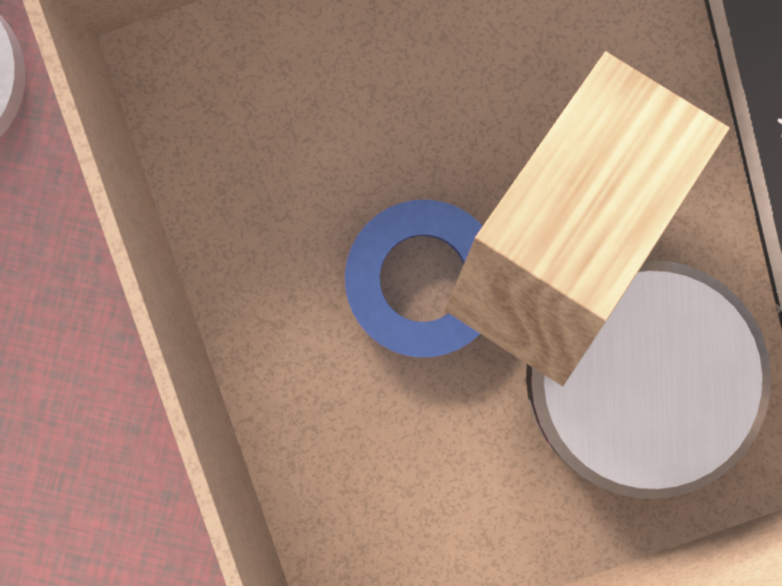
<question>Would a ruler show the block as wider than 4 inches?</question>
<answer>no</answer>
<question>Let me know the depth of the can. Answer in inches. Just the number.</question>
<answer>23.8</answer>
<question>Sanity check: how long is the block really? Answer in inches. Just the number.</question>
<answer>4.0</answer>
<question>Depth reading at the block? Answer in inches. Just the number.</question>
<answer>21.3</answer>
